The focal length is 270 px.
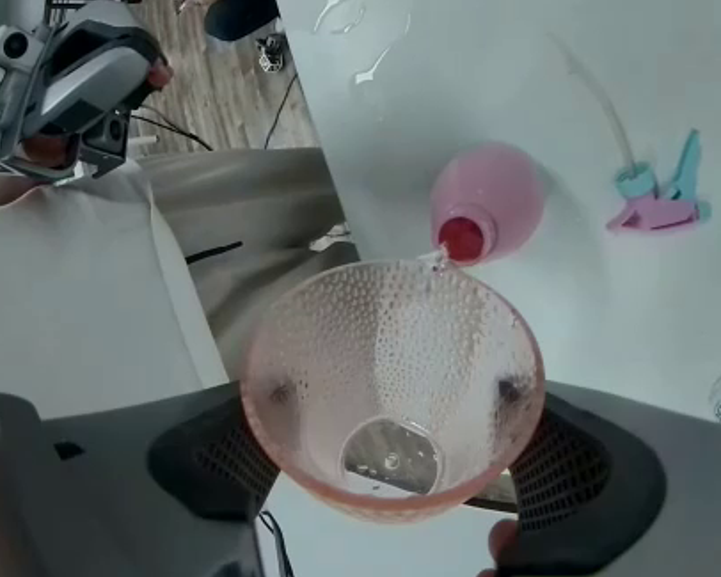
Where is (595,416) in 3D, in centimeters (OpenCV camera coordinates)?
(5.1, 3.1, 4.5)

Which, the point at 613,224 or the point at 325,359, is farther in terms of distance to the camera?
the point at 613,224

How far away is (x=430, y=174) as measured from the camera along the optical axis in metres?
0.240

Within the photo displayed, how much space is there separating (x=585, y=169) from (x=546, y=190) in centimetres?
3.9

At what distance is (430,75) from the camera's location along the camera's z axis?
0.194 m

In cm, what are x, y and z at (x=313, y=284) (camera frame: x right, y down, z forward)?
(-1.5, -0.1, 8.7)

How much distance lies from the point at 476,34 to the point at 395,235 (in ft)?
0.709

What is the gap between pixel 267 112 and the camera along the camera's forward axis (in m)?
1.242

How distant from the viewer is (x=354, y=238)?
0.323m

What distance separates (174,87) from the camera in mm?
1585

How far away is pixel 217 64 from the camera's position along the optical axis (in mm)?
1268

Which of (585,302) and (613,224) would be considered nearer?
(613,224)

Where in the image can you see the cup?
[391, 377]

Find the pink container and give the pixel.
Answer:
(487,199)

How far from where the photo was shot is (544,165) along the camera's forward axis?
0.181 metres

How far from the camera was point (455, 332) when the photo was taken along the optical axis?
0.089m

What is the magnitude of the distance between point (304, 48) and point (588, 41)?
0.294 metres

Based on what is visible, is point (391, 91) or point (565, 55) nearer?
point (565, 55)

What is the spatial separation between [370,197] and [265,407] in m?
0.256
